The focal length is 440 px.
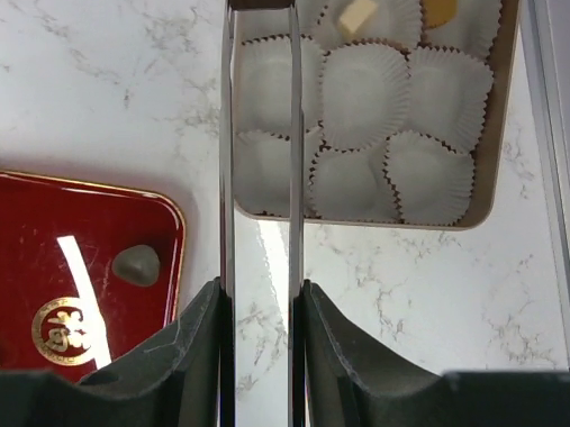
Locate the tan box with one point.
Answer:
(495,129)

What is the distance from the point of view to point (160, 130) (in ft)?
1.08

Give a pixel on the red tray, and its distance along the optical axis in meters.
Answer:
(1, 243), 0.318 meters

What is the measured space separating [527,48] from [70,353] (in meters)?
0.45

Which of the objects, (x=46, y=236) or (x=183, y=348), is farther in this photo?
(x=46, y=236)

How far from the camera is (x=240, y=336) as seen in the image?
1.159 feet

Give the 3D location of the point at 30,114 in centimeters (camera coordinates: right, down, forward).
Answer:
(-18.5, -7.2, 31.3)

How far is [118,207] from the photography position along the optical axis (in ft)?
1.07

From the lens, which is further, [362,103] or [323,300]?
[362,103]

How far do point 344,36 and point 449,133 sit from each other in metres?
0.10

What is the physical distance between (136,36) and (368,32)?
166mm

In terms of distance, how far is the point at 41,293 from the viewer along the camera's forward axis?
1.067 feet

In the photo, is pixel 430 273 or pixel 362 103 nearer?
pixel 362 103

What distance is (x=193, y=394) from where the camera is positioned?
0.07 meters

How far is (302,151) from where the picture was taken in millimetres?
310

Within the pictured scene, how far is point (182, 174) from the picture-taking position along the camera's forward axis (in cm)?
33.3

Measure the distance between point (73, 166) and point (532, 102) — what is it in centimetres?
37.9

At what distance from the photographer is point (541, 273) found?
385mm

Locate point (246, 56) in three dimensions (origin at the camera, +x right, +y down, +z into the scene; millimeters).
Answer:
(-28, -115, 326)
